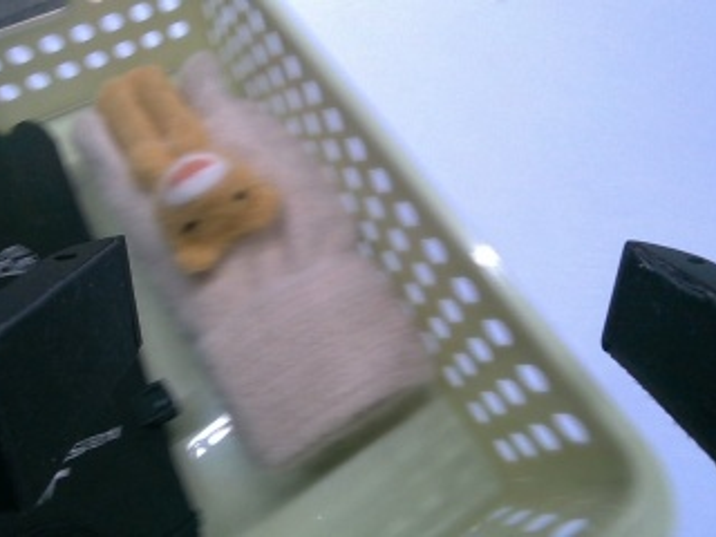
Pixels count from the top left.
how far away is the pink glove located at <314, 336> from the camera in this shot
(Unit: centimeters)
17.3 cm
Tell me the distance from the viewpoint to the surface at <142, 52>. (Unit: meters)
0.245 m
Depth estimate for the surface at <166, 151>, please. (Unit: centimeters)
19.3 cm
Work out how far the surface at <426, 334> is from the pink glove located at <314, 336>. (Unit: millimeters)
42 mm
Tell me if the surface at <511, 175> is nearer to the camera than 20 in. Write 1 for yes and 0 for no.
1
